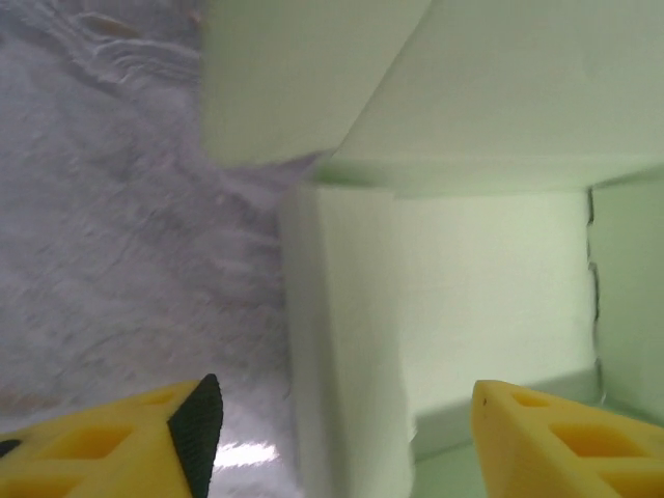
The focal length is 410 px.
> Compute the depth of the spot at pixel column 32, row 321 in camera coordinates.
110 mm
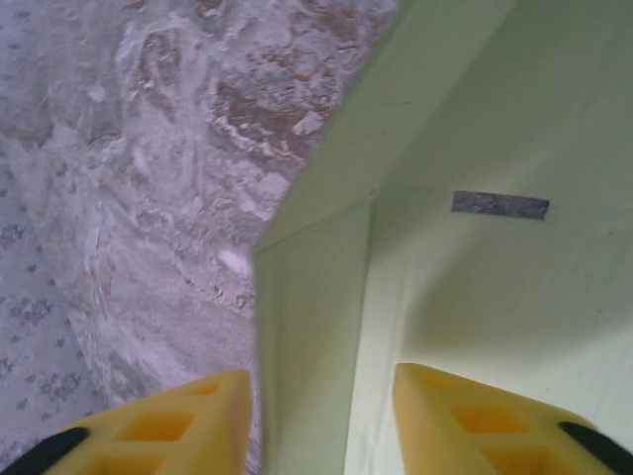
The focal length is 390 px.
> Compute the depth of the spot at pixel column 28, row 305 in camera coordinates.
543 mm
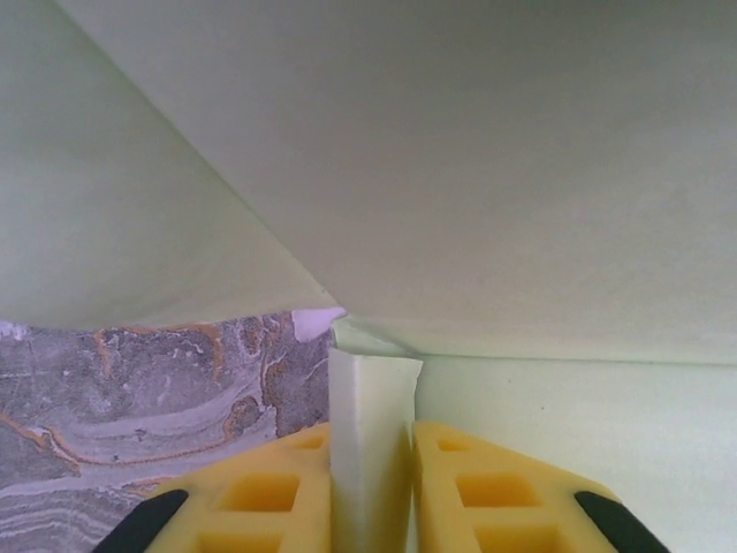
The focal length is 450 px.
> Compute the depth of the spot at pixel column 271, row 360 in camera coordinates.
110 mm
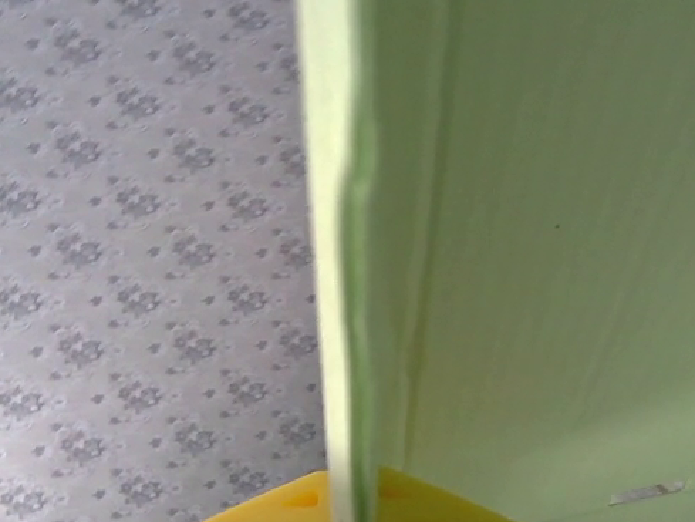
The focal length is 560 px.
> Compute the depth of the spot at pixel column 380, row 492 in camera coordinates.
80 mm
